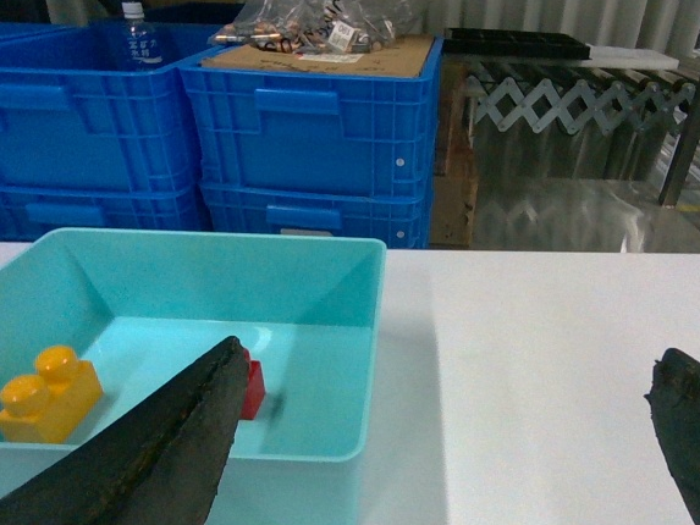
Prompt: Would you say the block near [47, 402] is left or right of the gripper?
Response: Left

Prompt: How much further along its pointing direction must the tool tip go to reach the level of the block near [47, 402] in cm?
Response: 16.6 centimeters

Prompt: On the wrist camera, does the arm need to shift up or down to be pointed dead at the block near [47, 402]?
Response: Down

